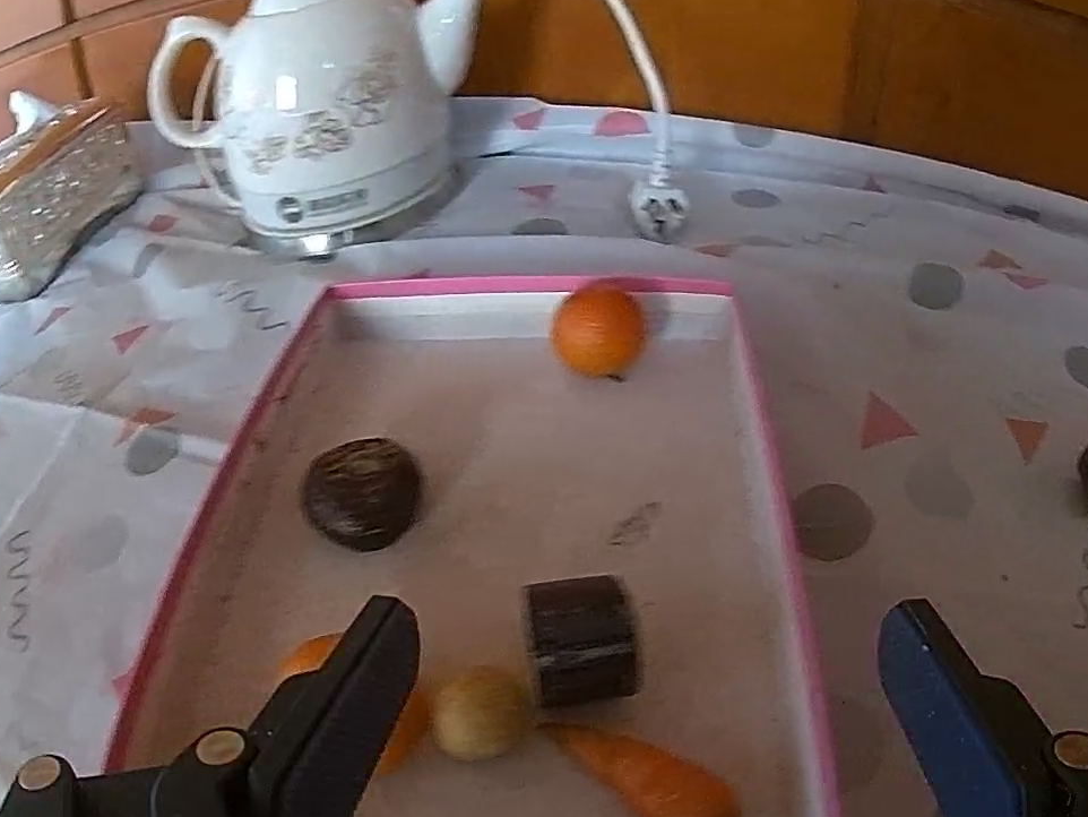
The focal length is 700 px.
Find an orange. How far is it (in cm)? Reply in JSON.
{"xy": [598, 326], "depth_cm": 27.3}
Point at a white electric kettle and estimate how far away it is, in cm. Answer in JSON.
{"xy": [328, 127], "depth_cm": 33.1}
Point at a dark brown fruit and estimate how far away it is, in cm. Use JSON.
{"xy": [360, 495], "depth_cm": 21.2}
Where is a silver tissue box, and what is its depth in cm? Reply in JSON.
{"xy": [77, 143], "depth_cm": 37.4}
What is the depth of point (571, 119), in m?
0.45
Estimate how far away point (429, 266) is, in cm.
34.5
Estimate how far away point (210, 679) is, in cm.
17.9
